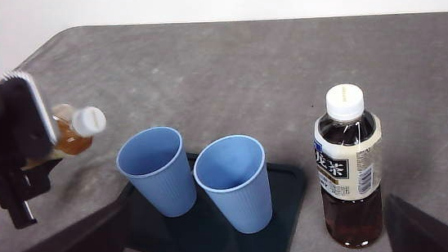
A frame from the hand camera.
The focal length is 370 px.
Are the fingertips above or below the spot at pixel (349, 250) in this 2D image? Above.
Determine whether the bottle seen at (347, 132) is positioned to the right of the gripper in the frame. Yes.
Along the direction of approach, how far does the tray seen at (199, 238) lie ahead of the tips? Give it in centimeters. 28.0 cm.
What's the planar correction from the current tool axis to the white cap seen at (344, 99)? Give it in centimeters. Right by 7.2 cm; down by 2.4 cm.
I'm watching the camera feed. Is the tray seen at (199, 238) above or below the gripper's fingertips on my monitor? Below.
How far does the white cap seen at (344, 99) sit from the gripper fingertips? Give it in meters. 0.202 m.
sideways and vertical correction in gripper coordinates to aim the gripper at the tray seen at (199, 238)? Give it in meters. Left by 0.075 m; down by 0.241 m.
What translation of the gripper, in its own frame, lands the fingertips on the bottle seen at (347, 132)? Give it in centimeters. Right by 7.6 cm; down by 5.3 cm; forward by 18.4 cm.
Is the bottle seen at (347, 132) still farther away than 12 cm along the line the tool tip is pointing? Yes.
